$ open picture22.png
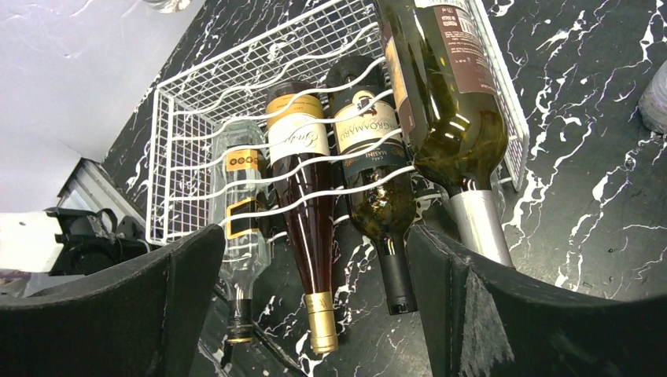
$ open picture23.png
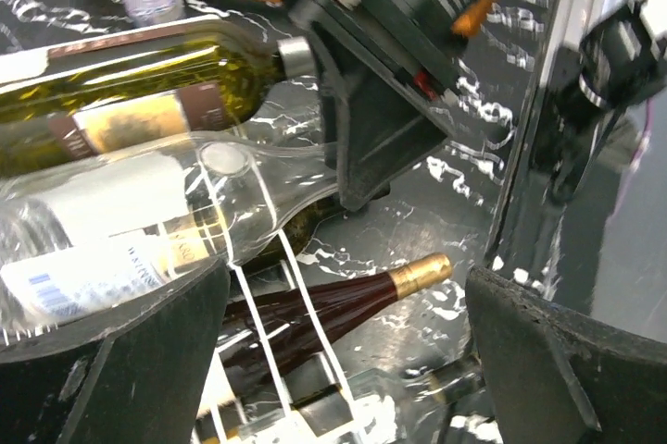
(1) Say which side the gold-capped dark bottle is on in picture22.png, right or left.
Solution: right
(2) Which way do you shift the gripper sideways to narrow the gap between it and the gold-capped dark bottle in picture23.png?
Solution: left
